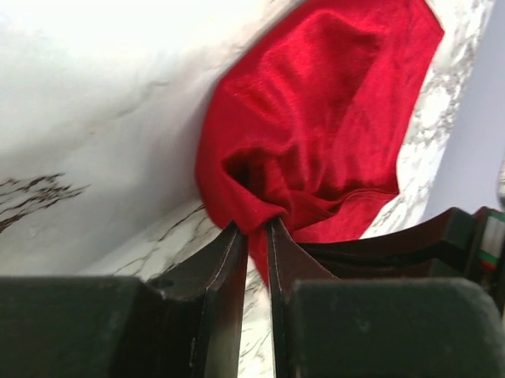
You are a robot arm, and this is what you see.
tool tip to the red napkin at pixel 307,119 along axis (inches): 3.0
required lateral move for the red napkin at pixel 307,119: right
